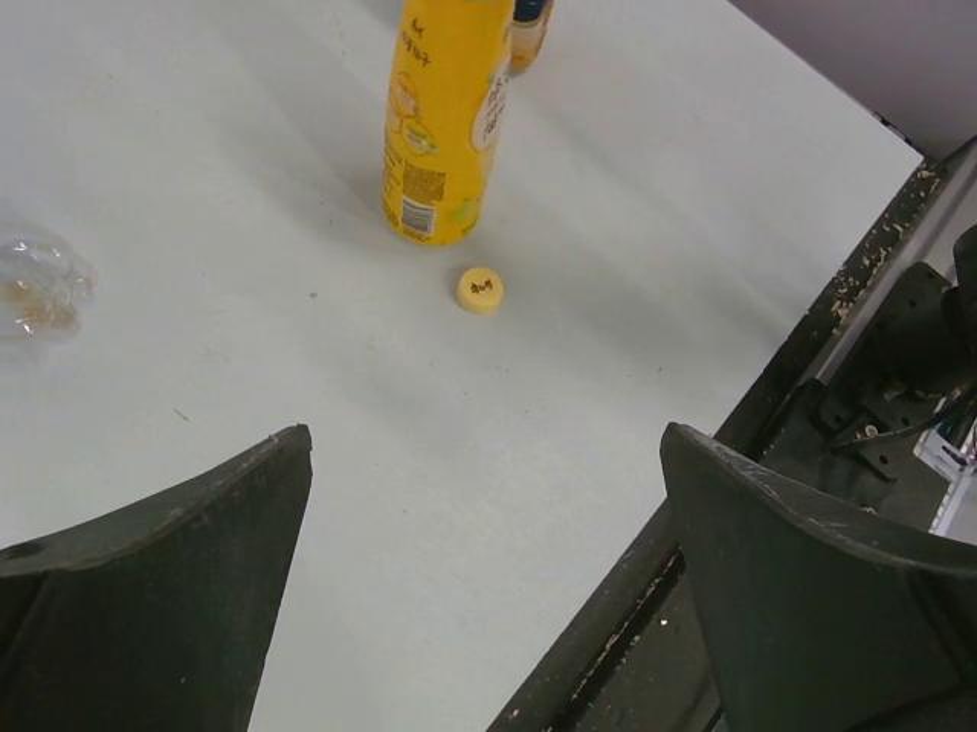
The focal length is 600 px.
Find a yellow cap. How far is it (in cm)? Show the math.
Pixel: (480, 285)
Opposite edges: (457, 290), (503, 290)
Span in the image = 503 - 457 = 46 px
Actual span ~ 3.1 cm
Depth = focal length * actual span / span in the image = 600 * 3.1 / 46 = 40.4 cm
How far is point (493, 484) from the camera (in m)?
0.357
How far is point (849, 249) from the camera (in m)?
0.497
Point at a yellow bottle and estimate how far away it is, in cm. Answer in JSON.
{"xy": [449, 77], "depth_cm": 29.1}
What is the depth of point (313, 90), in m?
0.441
